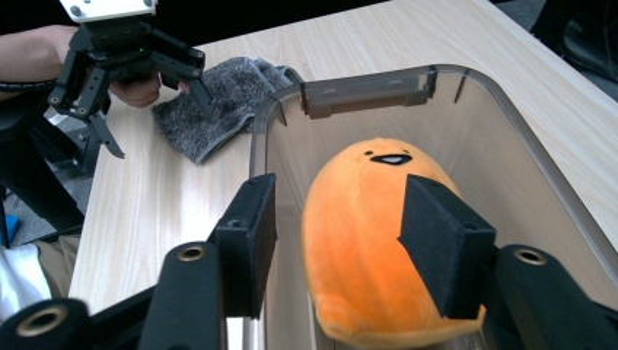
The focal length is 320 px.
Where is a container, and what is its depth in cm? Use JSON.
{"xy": [439, 107], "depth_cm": 24.2}
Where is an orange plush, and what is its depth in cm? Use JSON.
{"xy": [376, 312], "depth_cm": 16.4}
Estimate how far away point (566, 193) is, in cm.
15.8
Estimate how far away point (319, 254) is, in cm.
18.5
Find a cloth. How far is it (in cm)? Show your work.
Location: (241, 80)
Opposite edges: (169, 141), (270, 64)
Size in pixels = √((270 - 169)² + (141 - 64)²) = 127 px
Actual size ≈ 15.1 cm
Depth = focal length · actual size / size in pixels = 320 · 15.1 / 127 = 38.0 cm
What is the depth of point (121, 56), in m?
0.29
